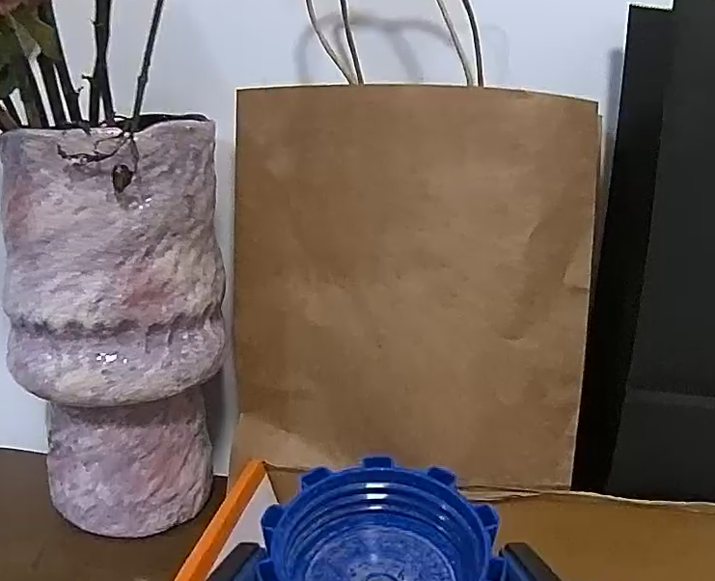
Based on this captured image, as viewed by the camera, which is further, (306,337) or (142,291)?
(306,337)

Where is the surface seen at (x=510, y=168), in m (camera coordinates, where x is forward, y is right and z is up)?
(0.371, 0.080, 0.066)

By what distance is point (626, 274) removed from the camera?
1.152 feet

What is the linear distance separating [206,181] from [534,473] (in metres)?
0.242

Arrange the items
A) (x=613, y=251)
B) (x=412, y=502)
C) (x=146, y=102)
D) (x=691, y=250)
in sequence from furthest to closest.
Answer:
1. (x=146, y=102)
2. (x=613, y=251)
3. (x=691, y=250)
4. (x=412, y=502)

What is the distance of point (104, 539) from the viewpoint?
1.317 feet

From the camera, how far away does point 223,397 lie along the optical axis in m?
0.461

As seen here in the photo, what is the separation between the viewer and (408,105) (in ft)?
1.243

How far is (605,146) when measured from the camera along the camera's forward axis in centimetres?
41.2

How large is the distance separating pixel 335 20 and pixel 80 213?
19.4 centimetres

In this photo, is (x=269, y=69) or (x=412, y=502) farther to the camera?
(x=269, y=69)

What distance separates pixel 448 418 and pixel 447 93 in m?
0.177

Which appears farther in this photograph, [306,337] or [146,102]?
[146,102]

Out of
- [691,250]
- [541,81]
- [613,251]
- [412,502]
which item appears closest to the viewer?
[412,502]

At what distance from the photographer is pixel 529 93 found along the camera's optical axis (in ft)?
1.201

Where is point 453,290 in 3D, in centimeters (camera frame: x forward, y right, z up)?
(38.3, 5.1, 0.1)

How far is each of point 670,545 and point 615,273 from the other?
150 millimetres

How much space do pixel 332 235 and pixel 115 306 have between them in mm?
124

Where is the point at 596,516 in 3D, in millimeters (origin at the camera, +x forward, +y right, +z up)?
(343, 124, -115)

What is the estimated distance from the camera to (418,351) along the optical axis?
390mm

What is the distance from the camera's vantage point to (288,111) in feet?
1.315

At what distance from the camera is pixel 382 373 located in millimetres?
397

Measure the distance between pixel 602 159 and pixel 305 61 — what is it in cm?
19.0
